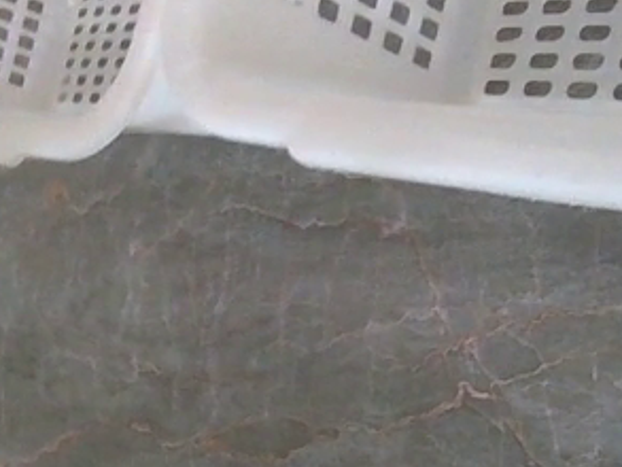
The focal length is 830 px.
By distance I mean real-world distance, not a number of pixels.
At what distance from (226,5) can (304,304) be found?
0.420 feet

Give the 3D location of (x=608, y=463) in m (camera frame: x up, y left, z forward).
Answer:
(-0.068, -0.088, 0.239)

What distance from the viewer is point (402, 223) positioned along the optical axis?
30.6cm

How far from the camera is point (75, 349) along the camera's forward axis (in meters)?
0.417

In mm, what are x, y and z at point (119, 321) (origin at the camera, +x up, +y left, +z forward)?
(-42, 90, 398)

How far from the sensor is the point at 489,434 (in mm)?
265

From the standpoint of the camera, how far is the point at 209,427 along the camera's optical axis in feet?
1.134

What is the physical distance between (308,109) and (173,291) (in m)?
0.196

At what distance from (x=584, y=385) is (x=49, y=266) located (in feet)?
0.976

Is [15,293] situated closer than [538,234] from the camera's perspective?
No

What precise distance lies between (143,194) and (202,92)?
0.187 meters

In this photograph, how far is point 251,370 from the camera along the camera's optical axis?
1.107 ft

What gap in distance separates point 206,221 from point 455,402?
149mm

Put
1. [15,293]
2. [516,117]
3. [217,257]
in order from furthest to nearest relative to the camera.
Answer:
[15,293] > [217,257] > [516,117]

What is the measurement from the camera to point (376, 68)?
27.6cm

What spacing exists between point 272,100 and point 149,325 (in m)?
0.200

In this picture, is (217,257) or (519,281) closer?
(519,281)

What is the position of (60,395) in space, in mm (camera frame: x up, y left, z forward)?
(-81, 125, 417)

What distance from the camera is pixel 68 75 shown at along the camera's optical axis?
45.9 centimetres

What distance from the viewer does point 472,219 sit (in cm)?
28.7

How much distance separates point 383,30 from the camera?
0.277 meters

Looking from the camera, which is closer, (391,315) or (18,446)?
(391,315)

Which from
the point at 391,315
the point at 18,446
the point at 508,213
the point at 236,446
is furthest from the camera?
the point at 18,446
